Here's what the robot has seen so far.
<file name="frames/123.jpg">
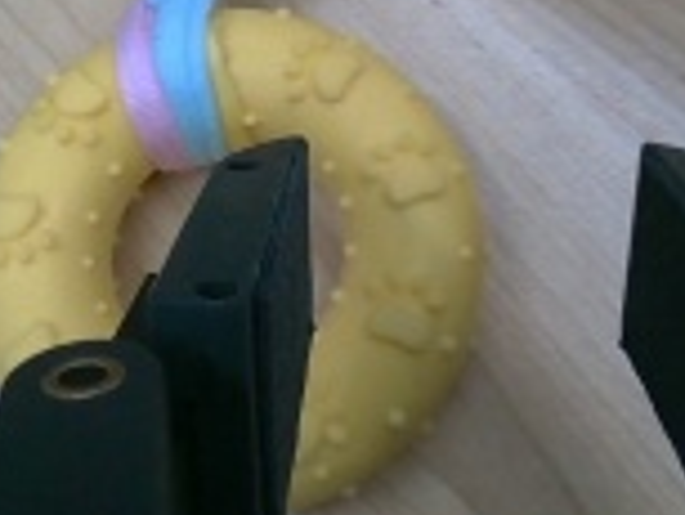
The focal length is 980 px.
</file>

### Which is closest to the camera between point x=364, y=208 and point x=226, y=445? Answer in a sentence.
Between point x=364, y=208 and point x=226, y=445, the one more in the foreground is point x=226, y=445.

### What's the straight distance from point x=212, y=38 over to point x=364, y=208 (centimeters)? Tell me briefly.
As the crow flies, point x=212, y=38 to point x=364, y=208 is 3.2 cm.

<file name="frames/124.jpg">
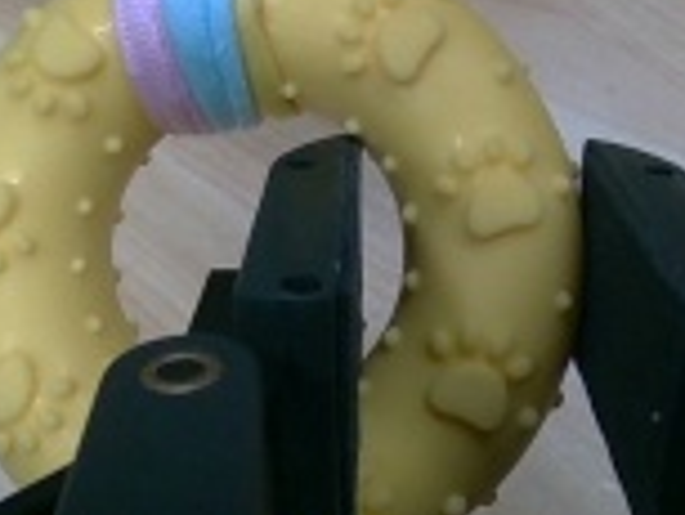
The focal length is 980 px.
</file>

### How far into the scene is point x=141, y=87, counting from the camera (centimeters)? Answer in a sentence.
From the viewpoint of this photo, point x=141, y=87 is 9.4 cm away.

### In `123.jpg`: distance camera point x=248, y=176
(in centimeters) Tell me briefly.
The camera's distance to point x=248, y=176 comes out to 9.6 cm.

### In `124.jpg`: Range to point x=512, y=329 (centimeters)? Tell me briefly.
The range from the camera to point x=512, y=329 is 9.1 cm.

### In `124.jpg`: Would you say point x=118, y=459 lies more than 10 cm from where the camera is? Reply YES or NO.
NO

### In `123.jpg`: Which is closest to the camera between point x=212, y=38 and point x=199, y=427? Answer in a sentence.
In the depth comparison of point x=212, y=38 and point x=199, y=427, the closer one is point x=199, y=427.

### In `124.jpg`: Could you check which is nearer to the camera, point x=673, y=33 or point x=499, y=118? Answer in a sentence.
Looking at point x=673, y=33 and point x=499, y=118, the camera sits closer to point x=499, y=118.

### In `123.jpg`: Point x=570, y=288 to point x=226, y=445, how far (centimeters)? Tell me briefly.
Between point x=570, y=288 and point x=226, y=445, the distance is 7.6 cm.

